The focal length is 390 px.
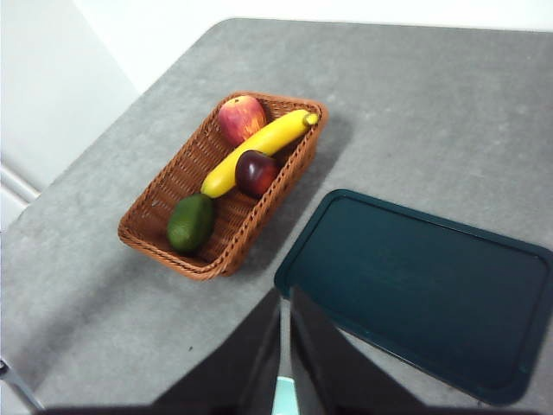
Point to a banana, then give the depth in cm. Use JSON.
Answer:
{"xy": [259, 146], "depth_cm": 53.2}

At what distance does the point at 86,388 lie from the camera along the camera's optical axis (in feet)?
1.53

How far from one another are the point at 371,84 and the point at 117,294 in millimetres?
494

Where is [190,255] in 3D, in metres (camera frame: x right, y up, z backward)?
(-0.123, -0.065, -0.517)

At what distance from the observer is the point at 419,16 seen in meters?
0.67

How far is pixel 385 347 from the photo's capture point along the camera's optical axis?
0.38 metres

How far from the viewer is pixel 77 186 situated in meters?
0.72

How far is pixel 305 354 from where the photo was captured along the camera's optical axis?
88 mm

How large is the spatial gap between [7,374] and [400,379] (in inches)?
19.79

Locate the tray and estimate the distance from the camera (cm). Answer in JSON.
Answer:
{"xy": [415, 295], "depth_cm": 40.5}

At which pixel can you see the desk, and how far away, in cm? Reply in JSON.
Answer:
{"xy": [415, 104], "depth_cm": 56.9}

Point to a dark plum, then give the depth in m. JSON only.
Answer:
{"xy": [257, 171], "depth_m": 0.492}

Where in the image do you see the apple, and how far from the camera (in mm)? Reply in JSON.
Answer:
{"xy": [240, 118], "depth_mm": 564}

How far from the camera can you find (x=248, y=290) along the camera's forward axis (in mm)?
476

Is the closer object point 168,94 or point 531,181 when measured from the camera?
point 531,181

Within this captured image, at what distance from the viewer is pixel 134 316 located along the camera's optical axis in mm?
508

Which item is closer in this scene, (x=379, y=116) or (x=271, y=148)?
(x=271, y=148)

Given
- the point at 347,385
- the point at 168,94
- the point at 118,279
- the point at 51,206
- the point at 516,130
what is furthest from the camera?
the point at 168,94

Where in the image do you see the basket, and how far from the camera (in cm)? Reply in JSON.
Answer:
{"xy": [154, 208], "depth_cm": 55.7}

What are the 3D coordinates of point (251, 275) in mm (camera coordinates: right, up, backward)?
(-41, -86, -488)

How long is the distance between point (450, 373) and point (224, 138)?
0.44 m

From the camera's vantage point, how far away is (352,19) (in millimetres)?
750

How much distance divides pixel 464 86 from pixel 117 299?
570 millimetres
